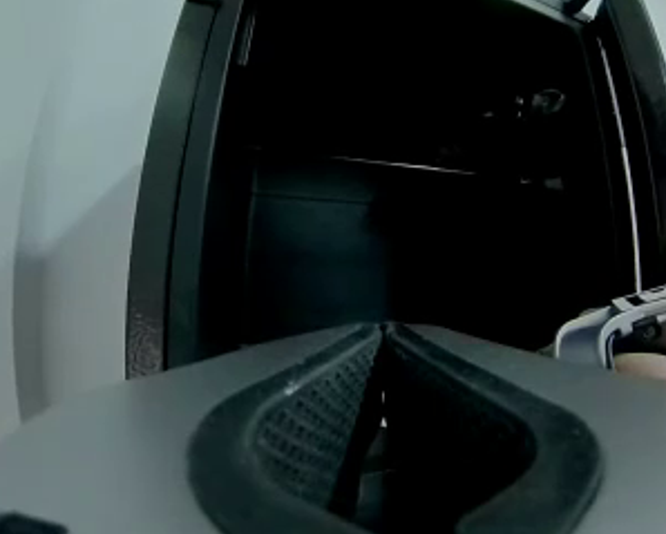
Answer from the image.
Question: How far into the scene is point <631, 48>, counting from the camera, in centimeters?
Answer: 19.9 centimeters

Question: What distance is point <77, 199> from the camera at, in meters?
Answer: 0.513 meters

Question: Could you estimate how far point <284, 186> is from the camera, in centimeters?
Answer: 50.2 centimeters

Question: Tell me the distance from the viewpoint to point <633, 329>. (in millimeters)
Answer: 155 millimeters

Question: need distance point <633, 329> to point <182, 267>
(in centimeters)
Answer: 25.5 centimeters

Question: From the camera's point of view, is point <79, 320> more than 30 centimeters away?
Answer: yes

